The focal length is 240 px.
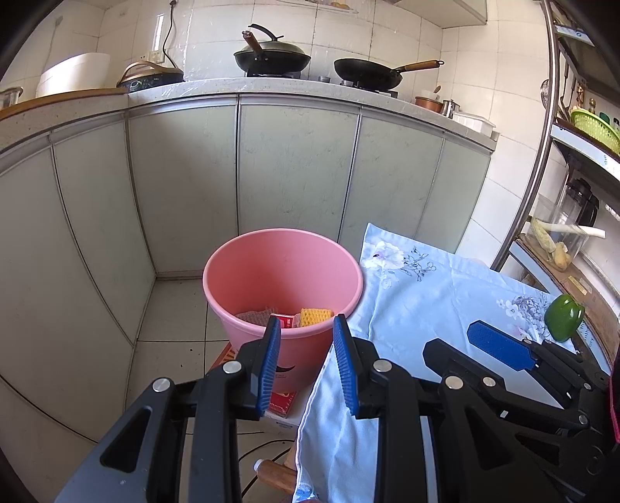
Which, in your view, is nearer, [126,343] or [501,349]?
[501,349]

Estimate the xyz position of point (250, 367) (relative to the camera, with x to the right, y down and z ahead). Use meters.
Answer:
(-0.021, 0.039, 0.081)

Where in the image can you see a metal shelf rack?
[541, 155]

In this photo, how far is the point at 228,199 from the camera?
0.762 metres

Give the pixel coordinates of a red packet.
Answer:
[282,319]

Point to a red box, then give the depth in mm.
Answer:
(282, 402), 391 mm

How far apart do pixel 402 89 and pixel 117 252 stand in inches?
63.30

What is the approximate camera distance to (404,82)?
1.054 metres

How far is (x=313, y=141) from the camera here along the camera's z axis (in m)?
0.706

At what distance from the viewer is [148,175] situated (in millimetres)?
624

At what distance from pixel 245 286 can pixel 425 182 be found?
0.856 m

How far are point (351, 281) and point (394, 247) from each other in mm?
130

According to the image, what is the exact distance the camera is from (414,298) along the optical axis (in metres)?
0.327

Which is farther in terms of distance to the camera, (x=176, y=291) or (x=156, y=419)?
(x=176, y=291)

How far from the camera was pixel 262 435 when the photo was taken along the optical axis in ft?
1.680

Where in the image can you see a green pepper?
(564, 317)

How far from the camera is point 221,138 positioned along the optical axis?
63.1 cm

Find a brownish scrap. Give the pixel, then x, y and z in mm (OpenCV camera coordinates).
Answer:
(253, 315), at (-106, 102, 448)

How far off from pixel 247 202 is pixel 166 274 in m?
0.471

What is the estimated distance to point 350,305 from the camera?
0.286 m

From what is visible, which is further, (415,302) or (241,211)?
(241,211)

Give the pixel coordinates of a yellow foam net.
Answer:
(315,315)

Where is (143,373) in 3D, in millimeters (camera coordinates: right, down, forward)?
(-535, 359, 582)
